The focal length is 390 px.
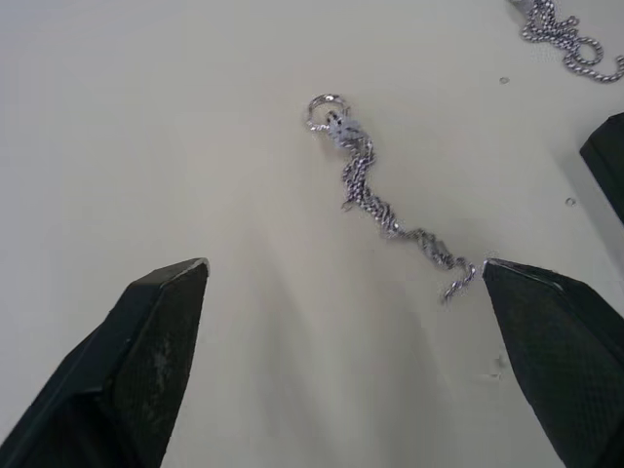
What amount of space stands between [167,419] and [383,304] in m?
0.084

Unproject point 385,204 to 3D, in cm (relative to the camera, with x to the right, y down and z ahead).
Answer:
(2.8, -1.1, 14.9)

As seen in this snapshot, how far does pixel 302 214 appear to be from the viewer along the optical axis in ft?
0.503

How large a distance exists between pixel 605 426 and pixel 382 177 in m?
0.108

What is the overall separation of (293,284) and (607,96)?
0.475 ft

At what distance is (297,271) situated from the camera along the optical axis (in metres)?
0.145

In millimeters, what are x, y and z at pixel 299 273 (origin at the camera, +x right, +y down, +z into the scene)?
(-5, 15, 145)

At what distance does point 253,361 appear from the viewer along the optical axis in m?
0.134

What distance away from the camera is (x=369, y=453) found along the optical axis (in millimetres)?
120

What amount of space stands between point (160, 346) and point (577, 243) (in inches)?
5.35

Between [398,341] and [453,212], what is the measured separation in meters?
0.052

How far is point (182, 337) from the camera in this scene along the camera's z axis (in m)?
0.081

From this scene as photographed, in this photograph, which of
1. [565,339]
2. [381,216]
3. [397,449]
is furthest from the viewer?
[381,216]

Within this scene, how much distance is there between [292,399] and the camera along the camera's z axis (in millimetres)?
129

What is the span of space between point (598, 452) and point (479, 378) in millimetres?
60

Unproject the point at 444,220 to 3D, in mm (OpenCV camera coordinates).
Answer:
(49, -5, 143)

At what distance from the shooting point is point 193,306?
0.088m

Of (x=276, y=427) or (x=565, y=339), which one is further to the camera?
(x=276, y=427)

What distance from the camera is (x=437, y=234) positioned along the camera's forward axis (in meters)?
0.142

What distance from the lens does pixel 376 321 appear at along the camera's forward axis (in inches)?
5.29

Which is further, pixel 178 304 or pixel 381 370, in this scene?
pixel 381 370

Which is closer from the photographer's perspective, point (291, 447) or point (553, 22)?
point (291, 447)

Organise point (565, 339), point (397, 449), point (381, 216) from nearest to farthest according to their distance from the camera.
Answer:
point (565, 339) → point (397, 449) → point (381, 216)
